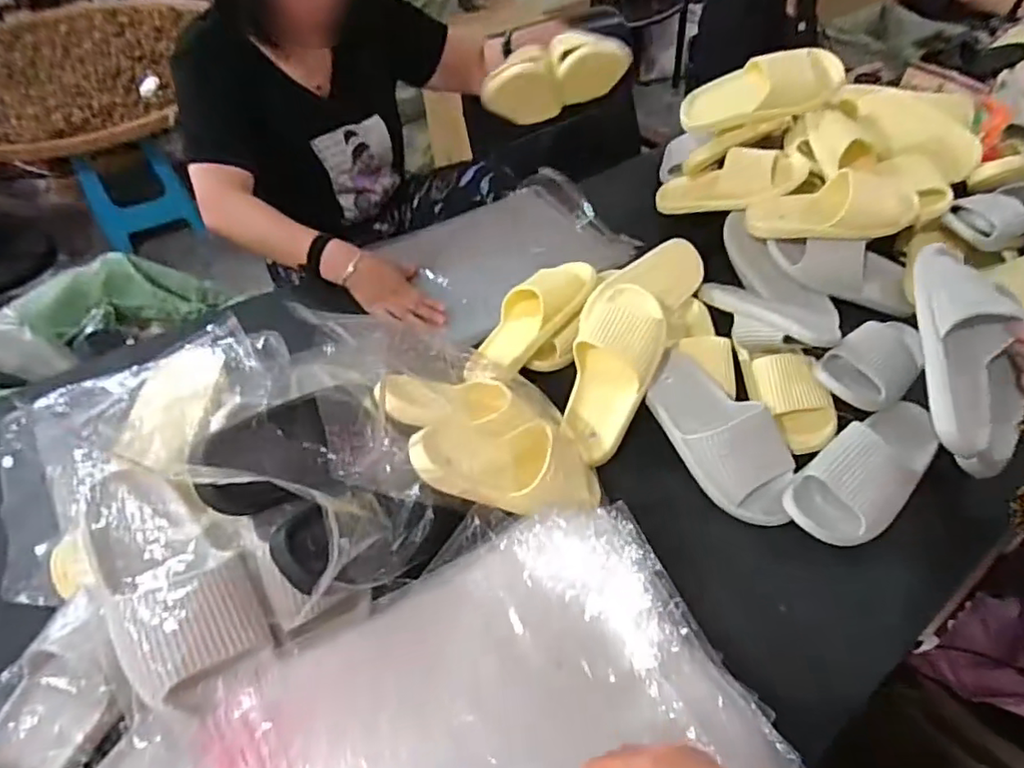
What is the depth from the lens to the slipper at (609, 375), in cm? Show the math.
Edge pixels: (658, 300), (582, 456)
True size across the line of sight ≈ 22.9 cm
Size in the image = √((658 - 582)² + (456 - 300)²) = 174 px
Focal length ≈ 600 px
Distance from the camera = focal length · true size / size in the image = 600 · 22.9 / 174 = 79.0 cm
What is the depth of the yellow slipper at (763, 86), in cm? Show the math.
Edge pixels: (679, 110), (845, 71)
True size across the line of sight ≈ 29.7 cm
Size in the image = √((845 - 679)² + (110 - 71)²) = 171 px
Distance from the camera = focal length · true size / size in the image = 600 · 29.7 / 171 = 104.2 cm
